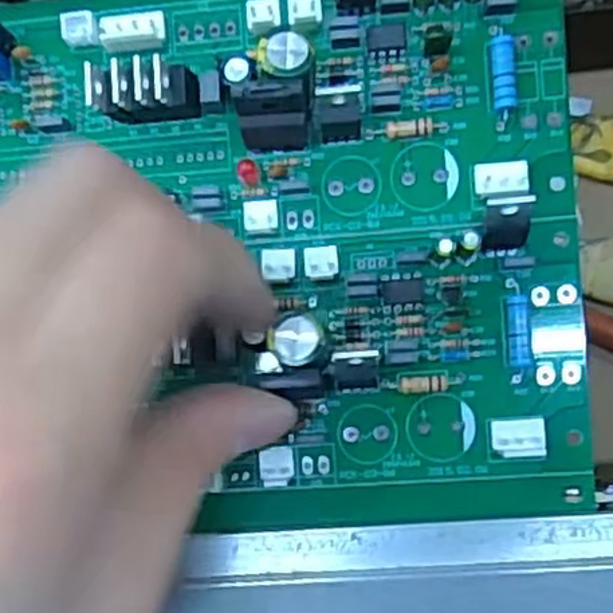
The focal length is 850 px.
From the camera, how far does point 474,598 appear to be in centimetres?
18.7

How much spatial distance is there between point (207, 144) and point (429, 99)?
5.5 cm

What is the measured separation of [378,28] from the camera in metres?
0.208

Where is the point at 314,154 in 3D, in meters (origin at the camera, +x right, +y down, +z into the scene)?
(0.002, -0.036, 0.210)

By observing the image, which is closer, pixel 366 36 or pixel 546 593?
pixel 546 593

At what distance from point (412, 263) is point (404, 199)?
0.016m

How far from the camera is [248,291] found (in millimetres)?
158

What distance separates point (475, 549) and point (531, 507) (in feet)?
0.060

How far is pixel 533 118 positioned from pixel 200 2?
0.280 ft

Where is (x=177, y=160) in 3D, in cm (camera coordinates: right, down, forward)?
(-3.2, -3.6, 21.2)

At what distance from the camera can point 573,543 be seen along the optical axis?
0.630 ft

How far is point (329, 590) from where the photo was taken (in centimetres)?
18.8

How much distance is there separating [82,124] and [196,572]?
0.372 ft

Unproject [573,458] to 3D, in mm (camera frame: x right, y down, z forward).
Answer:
(63, 36, 200)

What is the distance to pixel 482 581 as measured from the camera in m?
0.188

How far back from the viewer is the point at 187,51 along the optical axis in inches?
8.48

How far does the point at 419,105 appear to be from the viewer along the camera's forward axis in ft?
0.686

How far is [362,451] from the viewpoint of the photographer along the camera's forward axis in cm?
20.4

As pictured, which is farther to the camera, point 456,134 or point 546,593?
point 456,134
